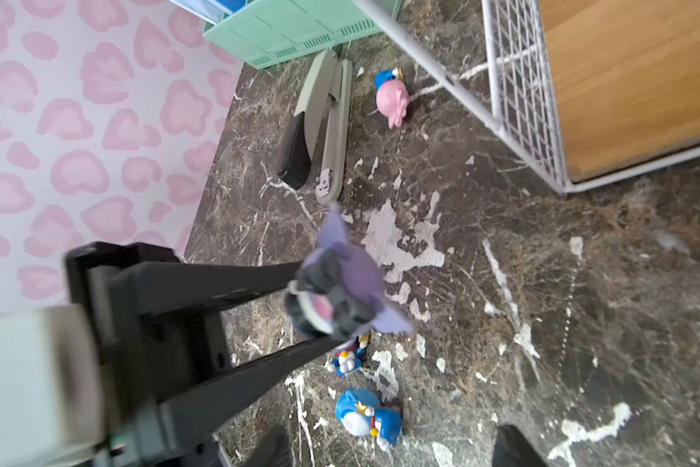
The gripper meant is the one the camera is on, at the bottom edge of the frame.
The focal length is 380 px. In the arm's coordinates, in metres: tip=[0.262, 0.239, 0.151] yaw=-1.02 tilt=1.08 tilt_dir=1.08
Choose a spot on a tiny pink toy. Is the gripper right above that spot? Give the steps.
Tiny pink toy: pixel (392, 99)
Going straight down, the gripper lands at: (584, 427)
Offset right in the image: about -0.100 m
Offset up in the image: about 0.227 m
Image right, in the arm's axes = (cos(yaw), sin(yaw)) = (cos(-1.02), sin(-1.02)) = (0.523, -0.852)
Image up, in the arm's axes = (-sin(yaw), cos(yaw)) = (0.852, 0.523)
Move = offset right * image right + offset up * image up = -0.100 * (0.523, -0.852) + 0.227 * (0.852, 0.523) = (0.141, 0.204) m
Goal = tip + move = (0.262, 0.239) + (0.141, 0.204) = (0.403, 0.443) m
Length of the move = sqrt(0.141^2 + 0.204^2) = 0.248 m
Lined up (within 0.02 m)? 0.248 >= 0.02, so no
